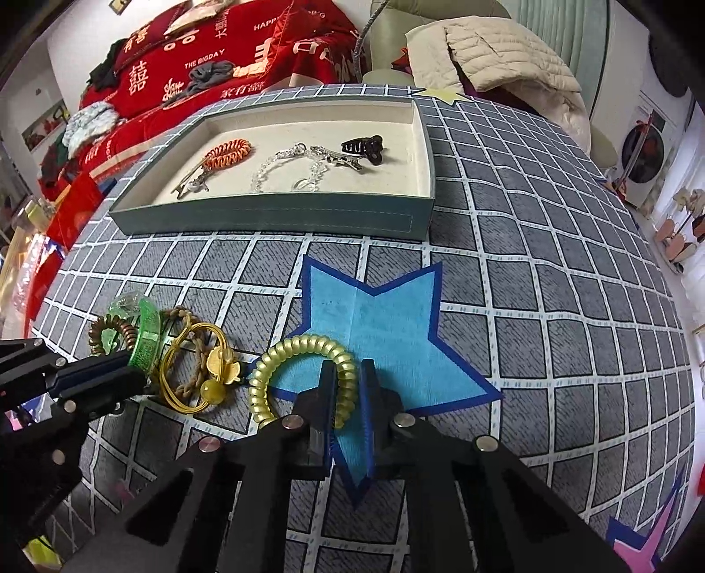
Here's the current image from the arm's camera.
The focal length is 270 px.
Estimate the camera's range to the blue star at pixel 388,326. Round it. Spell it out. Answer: fourteen centimetres
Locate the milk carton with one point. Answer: not in this picture
